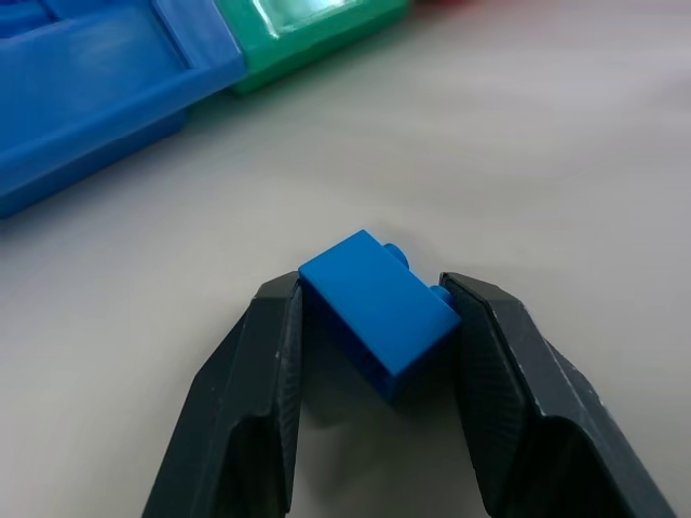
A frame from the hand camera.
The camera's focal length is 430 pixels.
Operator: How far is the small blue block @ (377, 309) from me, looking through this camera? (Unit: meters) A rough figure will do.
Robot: Roughly 0.09 m.
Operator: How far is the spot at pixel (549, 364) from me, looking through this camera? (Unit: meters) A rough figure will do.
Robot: Roughly 0.07 m.
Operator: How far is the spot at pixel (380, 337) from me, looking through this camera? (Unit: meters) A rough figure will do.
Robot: Roughly 0.08 m.
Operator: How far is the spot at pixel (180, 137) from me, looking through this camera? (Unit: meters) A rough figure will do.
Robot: Roughly 0.15 m.
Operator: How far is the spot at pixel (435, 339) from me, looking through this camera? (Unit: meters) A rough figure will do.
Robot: Roughly 0.08 m.
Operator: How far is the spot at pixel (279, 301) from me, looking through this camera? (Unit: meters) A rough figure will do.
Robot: Roughly 0.08 m.
